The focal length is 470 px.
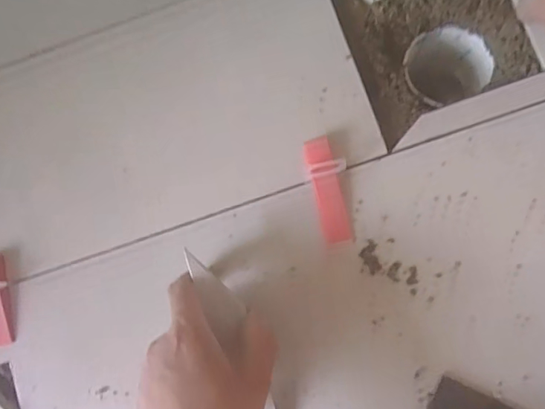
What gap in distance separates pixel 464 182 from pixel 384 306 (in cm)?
11.2

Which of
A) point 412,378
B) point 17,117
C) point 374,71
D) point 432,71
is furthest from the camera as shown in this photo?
point 17,117

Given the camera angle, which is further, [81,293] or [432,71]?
[432,71]

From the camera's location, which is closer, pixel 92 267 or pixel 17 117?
pixel 92 267

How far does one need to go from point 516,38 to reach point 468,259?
17.8 cm

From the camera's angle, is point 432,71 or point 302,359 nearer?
point 302,359

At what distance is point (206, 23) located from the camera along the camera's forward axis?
0.71 meters

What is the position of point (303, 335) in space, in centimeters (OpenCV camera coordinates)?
(2.4, 10.0, 36.2)

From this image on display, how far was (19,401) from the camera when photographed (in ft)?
1.25

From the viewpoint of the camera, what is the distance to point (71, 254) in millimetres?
422

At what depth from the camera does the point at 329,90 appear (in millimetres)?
383

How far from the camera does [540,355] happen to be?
0.35 m

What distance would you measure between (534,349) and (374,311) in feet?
0.38

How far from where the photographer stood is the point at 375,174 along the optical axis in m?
0.37

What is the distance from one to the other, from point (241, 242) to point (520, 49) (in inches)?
10.49

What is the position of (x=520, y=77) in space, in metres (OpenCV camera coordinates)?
(0.194, -0.099, 0.374)

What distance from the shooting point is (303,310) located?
364 millimetres

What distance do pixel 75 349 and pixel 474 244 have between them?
0.32 m

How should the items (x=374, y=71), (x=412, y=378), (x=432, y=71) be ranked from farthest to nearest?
(x=432, y=71), (x=374, y=71), (x=412, y=378)

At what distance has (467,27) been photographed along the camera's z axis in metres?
0.40

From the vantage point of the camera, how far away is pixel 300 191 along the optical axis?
1.243ft

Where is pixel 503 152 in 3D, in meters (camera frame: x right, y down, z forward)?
(0.175, -0.039, 0.362)

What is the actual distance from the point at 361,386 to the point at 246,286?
0.375 ft
